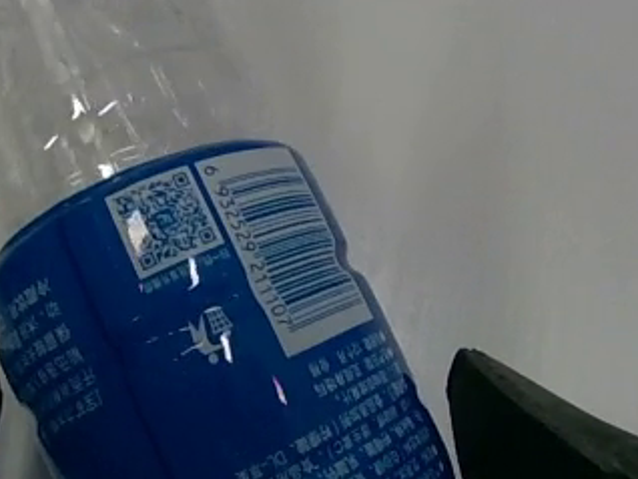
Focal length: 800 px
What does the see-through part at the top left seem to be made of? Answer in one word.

Plastic

What's the camera's distance to the bottle at (207, 425)?

10.7 cm

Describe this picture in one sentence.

A close-up of a clear bottle with a blue label bearing a barcode, a QR code and white printed text, against a plain pale grey surface, with a dark object at the lower right.

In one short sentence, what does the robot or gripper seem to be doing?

It seems to be reaching for or handling a bottle.

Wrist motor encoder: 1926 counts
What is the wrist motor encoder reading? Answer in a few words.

1926 counts

